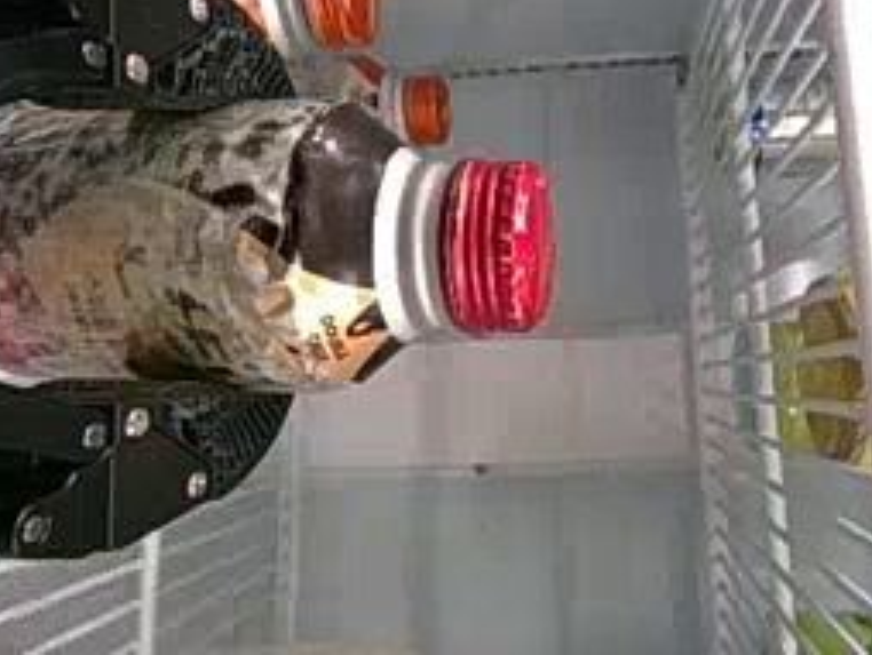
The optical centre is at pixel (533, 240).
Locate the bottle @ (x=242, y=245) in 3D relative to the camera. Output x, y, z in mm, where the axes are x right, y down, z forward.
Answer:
(-56, 1, 143)
